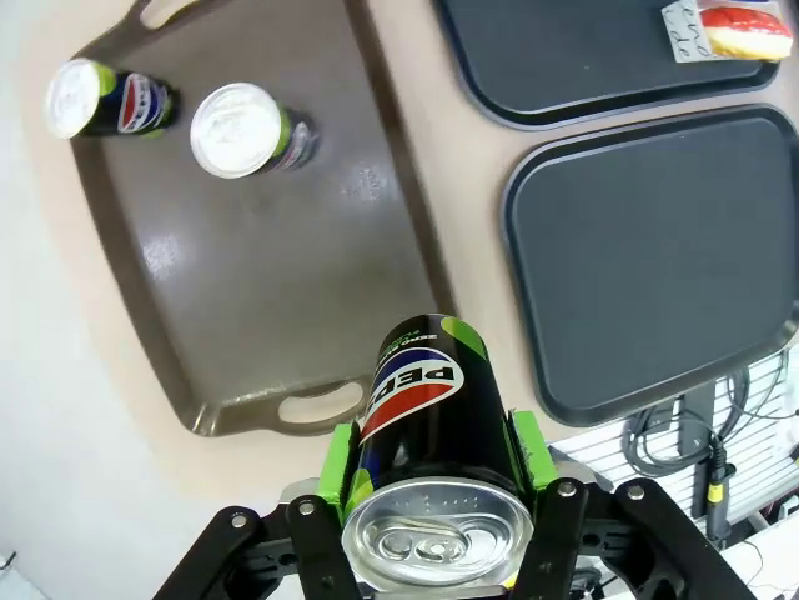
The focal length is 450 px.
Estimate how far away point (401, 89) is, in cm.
31.9
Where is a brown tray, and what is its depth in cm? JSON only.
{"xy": [265, 281], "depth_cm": 36.4}
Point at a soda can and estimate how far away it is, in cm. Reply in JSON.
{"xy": [437, 515], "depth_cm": 10.4}
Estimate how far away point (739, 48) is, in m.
0.24
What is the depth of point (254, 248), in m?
0.35
